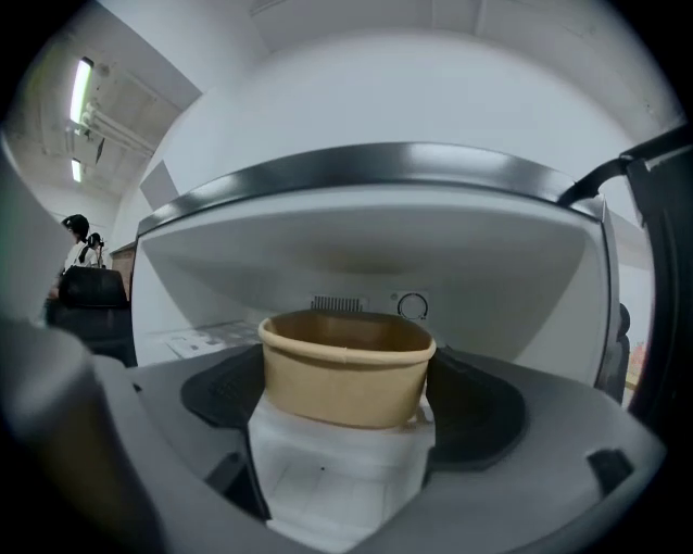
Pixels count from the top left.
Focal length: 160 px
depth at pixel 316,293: 27.2 cm
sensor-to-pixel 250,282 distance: 28.9 cm
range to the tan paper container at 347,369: 6.2 cm
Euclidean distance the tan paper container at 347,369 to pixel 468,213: 8.6 cm
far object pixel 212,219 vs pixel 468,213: pixel 212,219
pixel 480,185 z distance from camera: 5.3 cm
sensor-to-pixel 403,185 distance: 6.1 cm
